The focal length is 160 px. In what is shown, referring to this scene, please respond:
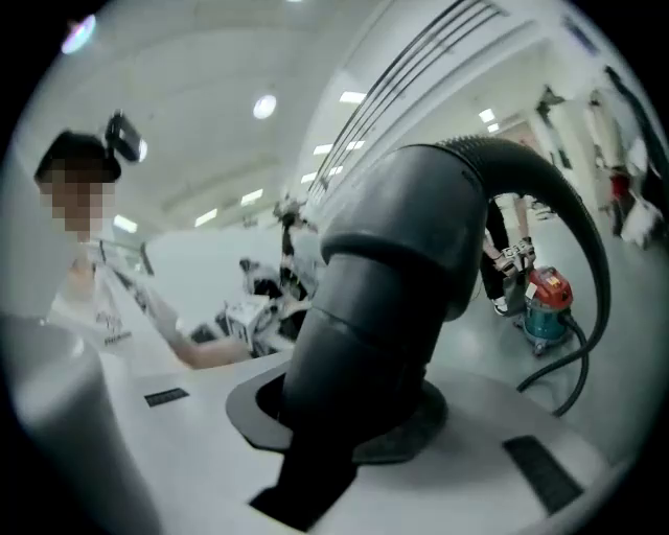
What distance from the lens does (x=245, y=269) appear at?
1744mm

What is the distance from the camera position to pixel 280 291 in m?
1.774

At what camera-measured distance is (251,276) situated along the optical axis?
1.647m
